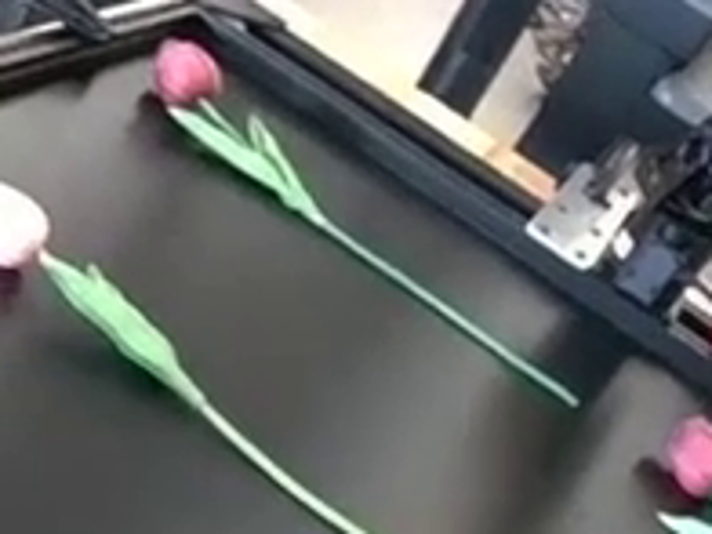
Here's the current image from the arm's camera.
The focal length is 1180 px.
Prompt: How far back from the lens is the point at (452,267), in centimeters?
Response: About 76.7 cm from the camera.

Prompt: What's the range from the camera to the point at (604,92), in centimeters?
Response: I'd say 116.8 cm.

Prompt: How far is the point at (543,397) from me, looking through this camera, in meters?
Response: 0.688 m or so.

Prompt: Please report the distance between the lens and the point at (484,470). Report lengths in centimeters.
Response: That's 59.8 cm.

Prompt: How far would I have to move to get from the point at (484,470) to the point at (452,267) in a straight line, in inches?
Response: Roughly 7.8 in in a straight line.

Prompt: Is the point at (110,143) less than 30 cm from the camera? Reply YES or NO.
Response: NO

